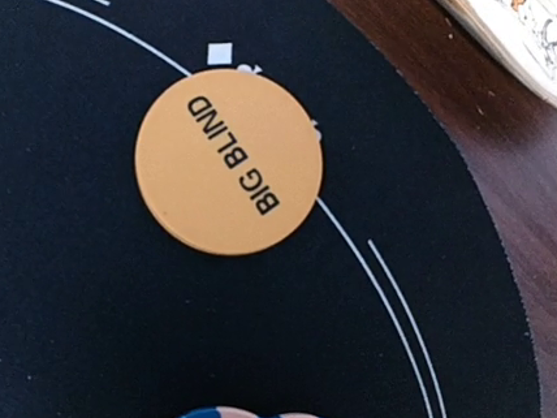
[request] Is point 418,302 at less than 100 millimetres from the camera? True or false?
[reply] false
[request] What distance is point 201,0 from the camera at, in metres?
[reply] It's roughly 0.118 metres from the lens.
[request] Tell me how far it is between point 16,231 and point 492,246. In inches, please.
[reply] roughly 5.6 inches
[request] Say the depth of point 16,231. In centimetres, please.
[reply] Roughly 9.3 centimetres from the viewpoint.
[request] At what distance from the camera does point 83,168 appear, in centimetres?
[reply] Point 83,168 sits about 10.1 centimetres away.
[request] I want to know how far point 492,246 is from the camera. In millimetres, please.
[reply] The depth is 138 millimetres.
